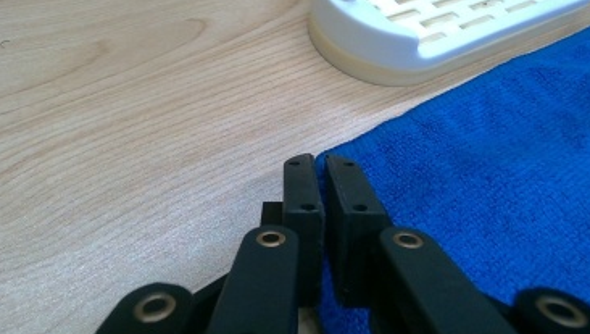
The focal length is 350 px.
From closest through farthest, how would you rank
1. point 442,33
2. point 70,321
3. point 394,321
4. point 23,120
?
point 394,321, point 70,321, point 23,120, point 442,33

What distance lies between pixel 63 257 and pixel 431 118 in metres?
0.13

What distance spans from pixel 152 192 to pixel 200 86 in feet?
0.15

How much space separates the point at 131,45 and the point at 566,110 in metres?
0.18

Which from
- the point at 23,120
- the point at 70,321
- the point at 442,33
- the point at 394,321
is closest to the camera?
the point at 394,321

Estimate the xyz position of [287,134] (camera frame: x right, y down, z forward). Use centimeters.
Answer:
(-0.3, -1.2, 12.6)

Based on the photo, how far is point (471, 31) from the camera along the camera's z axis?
146 millimetres

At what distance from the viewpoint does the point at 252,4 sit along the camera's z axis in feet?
0.53

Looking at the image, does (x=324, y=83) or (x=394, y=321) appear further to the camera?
(x=324, y=83)

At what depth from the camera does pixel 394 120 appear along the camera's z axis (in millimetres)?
135

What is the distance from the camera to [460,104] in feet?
0.47

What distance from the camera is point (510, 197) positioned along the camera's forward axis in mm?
122

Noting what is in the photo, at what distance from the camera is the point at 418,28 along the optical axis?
14.5 centimetres

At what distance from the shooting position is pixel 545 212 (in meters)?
0.12

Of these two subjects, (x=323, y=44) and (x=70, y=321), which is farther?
(x=323, y=44)

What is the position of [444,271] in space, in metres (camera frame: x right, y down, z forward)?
(0.026, 0.018, 0.061)

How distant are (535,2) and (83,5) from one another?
0.21 metres

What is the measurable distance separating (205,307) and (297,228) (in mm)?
25

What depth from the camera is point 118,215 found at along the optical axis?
10.2 cm

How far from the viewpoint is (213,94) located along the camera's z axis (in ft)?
0.43

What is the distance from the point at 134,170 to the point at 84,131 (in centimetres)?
2.4

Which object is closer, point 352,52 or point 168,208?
point 168,208

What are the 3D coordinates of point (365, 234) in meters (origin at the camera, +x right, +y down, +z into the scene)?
(0.015, 0.015, 0.076)
